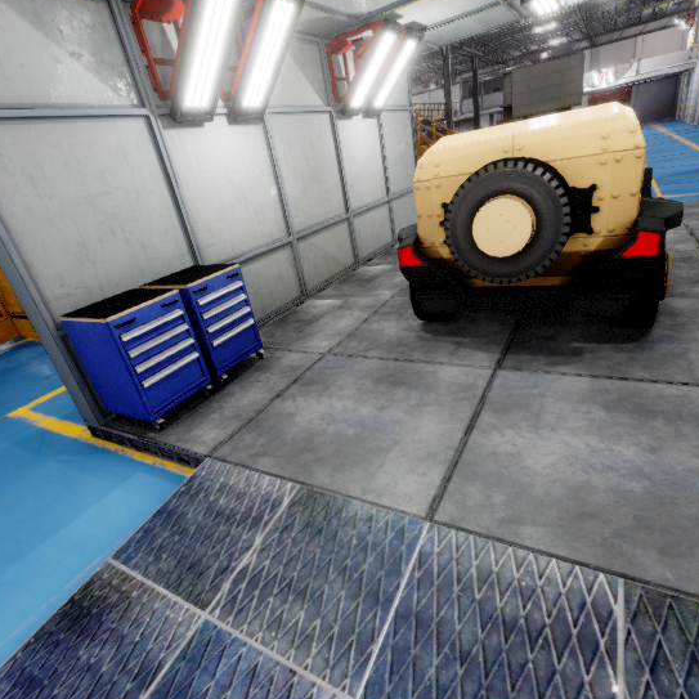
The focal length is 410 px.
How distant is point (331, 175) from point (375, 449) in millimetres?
6237

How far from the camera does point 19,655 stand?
233cm

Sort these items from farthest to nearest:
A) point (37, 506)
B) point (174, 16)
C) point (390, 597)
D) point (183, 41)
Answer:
point (174, 16) → point (183, 41) → point (37, 506) → point (390, 597)

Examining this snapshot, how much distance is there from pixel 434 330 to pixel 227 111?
4.03 meters

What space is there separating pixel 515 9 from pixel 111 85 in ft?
25.8

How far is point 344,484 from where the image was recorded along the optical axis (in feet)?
9.62

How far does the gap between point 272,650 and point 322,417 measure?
1945mm

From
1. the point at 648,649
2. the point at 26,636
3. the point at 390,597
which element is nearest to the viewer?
the point at 648,649

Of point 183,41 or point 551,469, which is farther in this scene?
point 183,41

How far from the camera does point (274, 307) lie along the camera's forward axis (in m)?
6.75

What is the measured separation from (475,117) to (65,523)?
41.0m

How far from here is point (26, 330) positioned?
9.12m

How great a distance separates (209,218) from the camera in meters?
5.52

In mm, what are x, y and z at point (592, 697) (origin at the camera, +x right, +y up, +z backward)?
(997, -1427, -1657)

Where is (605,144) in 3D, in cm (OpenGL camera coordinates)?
(200, 160, -330)

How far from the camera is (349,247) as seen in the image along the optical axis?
8.64 m

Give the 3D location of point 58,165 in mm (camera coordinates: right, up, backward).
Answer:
(-2784, 1754, -3965)

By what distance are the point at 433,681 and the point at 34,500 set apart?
3.81 metres

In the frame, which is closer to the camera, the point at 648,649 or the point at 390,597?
the point at 648,649

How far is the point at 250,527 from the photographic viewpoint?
2.78 metres

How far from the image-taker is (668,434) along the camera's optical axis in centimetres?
284

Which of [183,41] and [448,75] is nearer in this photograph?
[183,41]

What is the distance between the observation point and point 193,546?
2.74 meters
